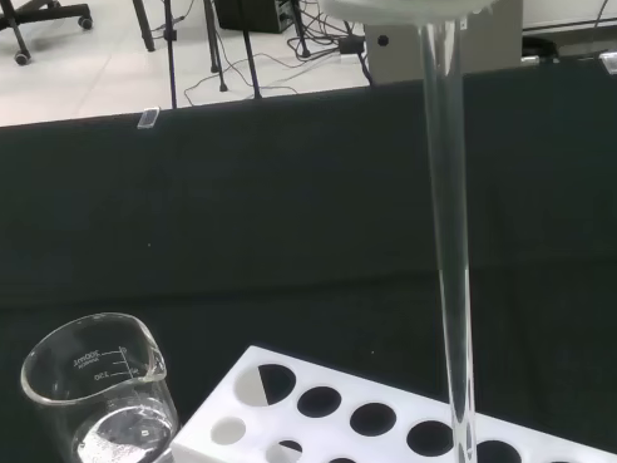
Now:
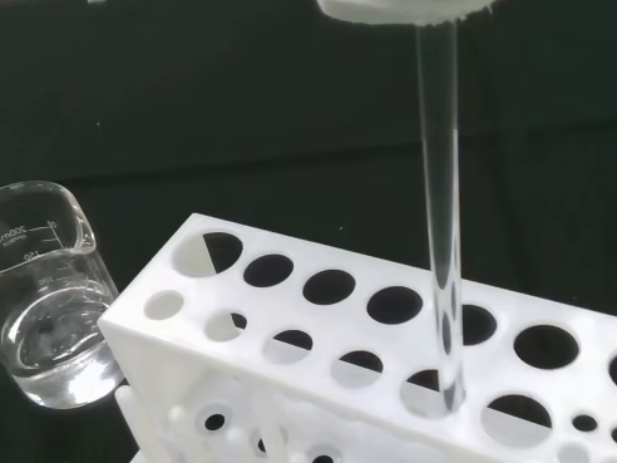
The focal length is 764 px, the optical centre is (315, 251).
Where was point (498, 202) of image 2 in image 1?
[515, 332]
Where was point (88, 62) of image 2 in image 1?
[139, 185]
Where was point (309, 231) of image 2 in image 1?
[343, 353]
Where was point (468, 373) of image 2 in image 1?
out of view
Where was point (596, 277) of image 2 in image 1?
[605, 407]
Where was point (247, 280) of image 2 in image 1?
[301, 410]
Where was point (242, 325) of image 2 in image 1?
[298, 452]
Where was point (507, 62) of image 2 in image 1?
[520, 199]
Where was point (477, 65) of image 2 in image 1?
[492, 201]
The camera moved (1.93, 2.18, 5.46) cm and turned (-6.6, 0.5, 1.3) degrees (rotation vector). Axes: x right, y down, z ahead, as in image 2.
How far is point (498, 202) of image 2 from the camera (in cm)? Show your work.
Match in image 1: (515, 332)
Lens distortion: small
With the camera's turn undone = (515, 332) rotated by (6.6, -0.5, -1.3) degrees = (508, 239)
Disparity in y = 239 − 202 = 37 px
Pixels from centre = 239 − 251 = -12 px
Depth = (focal length × move down − pixels from centre × move ahead) ÷ disparity = (764 × 2.18 − (-12) × 5.46) ÷ 37 = (1665.52 − (-65.52)) ÷ 37 = 1731.04 ÷ 37 = 46.8 cm
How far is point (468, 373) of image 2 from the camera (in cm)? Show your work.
Match in image 1: out of view, so can't triangulate
Depth by eye ≈ 26.4 cm
